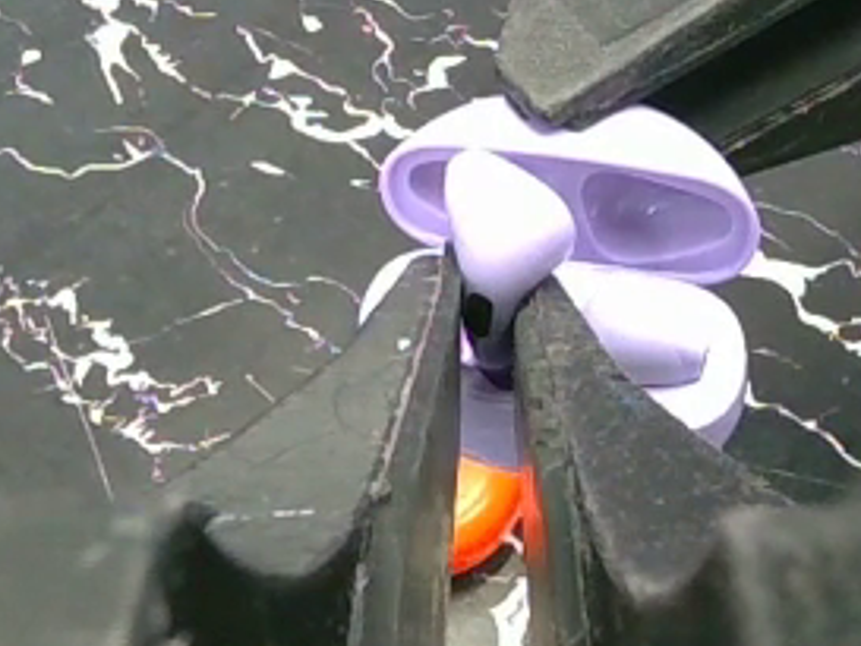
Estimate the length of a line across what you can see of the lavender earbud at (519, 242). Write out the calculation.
True span ~ 1.4 cm
Edge pixels: (455, 256), (575, 230)
Span in pixels = sqrt((575 - 455)**2 + (256 - 230)**2) = 123 px
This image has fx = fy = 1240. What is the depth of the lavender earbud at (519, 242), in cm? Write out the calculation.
Depth = focal length * true span / span in pixels = 1240 * 1.4 / 123 = 14.1 cm
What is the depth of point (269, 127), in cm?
37.4
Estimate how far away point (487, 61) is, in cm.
38.7
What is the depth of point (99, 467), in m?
0.305
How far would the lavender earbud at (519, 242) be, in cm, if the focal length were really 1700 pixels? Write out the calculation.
Depth = focal length * true span / span in pixels = 1700 * 1.4 / 123 = 19.3 cm
